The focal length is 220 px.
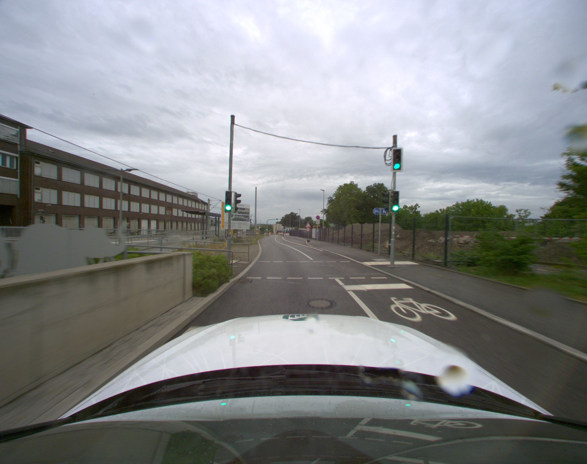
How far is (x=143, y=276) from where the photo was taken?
338 centimetres

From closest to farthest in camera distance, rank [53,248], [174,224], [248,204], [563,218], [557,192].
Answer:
[53,248] < [563,218] < [557,192] < [248,204] < [174,224]

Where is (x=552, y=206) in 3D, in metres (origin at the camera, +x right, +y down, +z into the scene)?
(11.88, -1.14, 10.22)

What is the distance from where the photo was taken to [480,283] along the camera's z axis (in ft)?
19.4

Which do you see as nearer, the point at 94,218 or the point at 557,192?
the point at 557,192

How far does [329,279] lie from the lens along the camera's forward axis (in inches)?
275

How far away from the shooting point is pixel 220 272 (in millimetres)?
6094

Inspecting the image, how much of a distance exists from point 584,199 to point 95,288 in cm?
1655

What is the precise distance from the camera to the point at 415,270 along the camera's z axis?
26.4 ft

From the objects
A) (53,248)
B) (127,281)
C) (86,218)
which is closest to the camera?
(127,281)

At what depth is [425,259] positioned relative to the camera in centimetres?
1051

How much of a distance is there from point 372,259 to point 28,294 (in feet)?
36.5

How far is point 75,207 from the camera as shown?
141 feet

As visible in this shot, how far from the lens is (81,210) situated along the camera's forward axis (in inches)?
1739

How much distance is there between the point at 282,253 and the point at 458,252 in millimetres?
10097

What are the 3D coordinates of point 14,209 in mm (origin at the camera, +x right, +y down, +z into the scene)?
(-45038, -3321, 34972)

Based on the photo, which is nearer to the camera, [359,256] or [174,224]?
[359,256]

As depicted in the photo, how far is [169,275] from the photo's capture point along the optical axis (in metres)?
4.05

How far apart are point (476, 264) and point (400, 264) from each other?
2.66m

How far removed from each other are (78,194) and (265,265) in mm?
54455

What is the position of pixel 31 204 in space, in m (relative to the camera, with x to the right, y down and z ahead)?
(-43.53, -4.15, 35.98)

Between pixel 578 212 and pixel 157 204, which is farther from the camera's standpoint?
pixel 157 204

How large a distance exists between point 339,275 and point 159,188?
254ft
